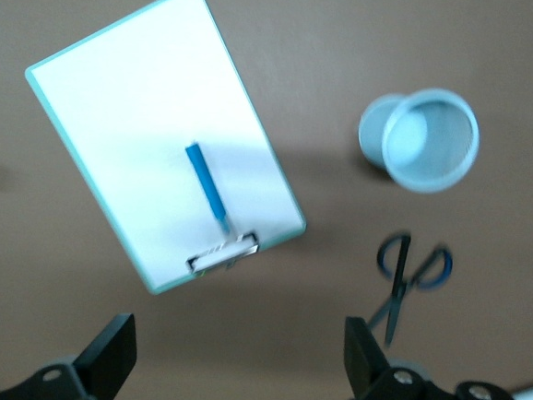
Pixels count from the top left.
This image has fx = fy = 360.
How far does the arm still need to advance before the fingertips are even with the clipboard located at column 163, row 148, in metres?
0.274
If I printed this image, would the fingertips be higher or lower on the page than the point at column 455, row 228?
lower
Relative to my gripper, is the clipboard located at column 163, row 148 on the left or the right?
left
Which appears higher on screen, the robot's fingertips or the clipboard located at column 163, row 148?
the clipboard located at column 163, row 148
